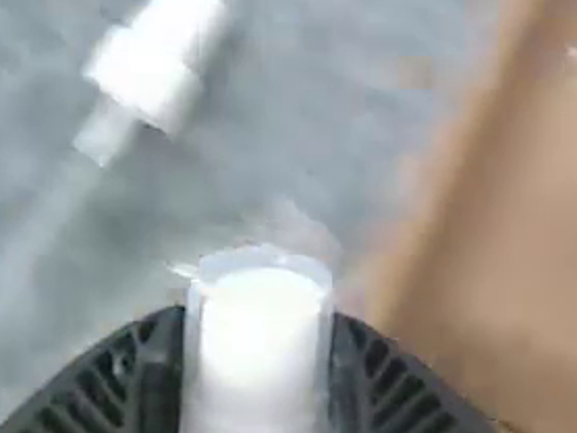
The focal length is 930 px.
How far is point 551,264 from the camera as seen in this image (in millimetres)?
268

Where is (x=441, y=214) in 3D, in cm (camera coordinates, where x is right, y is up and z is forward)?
(4.4, 0.1, 27.1)

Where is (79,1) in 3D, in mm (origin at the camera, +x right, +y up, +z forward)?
(-65, 67, 293)

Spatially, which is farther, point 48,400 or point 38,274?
point 38,274

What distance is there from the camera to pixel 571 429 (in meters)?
0.26

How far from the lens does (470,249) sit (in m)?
0.27

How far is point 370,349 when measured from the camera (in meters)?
0.12

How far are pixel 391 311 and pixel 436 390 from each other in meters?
0.16

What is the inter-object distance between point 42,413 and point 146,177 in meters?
0.17

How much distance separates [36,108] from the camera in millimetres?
286

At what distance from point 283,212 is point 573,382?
0.316 ft

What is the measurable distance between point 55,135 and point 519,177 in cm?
13.9

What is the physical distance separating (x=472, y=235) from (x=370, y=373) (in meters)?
0.16

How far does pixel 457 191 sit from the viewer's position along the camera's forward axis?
0.890ft

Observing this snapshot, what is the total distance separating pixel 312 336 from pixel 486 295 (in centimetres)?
15.3

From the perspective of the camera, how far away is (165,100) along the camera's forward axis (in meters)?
0.28

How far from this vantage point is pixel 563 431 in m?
0.26

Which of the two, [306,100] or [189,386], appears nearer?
[189,386]

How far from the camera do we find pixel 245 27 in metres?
0.29

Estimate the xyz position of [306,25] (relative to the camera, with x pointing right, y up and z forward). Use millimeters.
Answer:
(5, 59, 286)

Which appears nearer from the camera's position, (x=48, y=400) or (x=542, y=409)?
(x=48, y=400)
